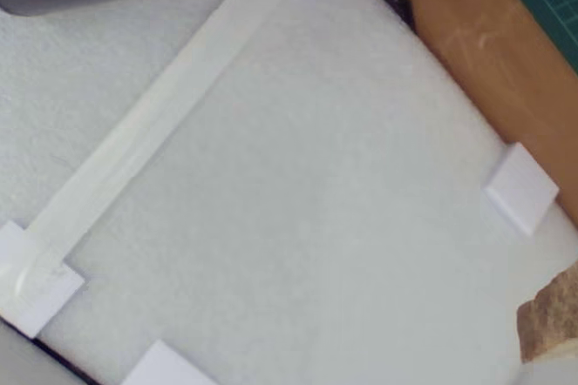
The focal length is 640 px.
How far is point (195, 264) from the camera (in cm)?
56.2
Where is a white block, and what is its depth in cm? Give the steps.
Position in the image: (521, 190)
Endpoints: (498, 164), (546, 212)
Size in pixels = √((546 - 498)² + (212 - 164)²) = 68 px
Physical size ≈ 7.9 cm
Depth = focal length × physical size / size in pixels = 640 × 7.9 / 68 = 74.4 cm
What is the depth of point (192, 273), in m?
0.56
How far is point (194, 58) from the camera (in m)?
0.56
